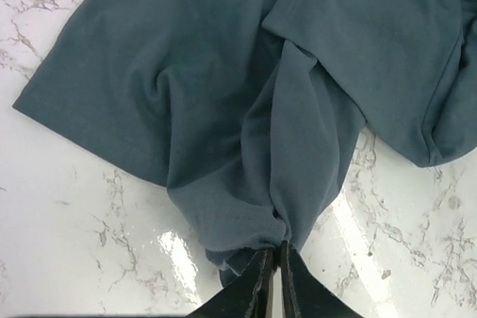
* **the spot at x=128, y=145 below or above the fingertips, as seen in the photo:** Above.
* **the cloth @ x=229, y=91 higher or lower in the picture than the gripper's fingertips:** Higher.
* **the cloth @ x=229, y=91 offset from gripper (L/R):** Left: 1.5 in.
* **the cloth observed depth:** 11.4 in.
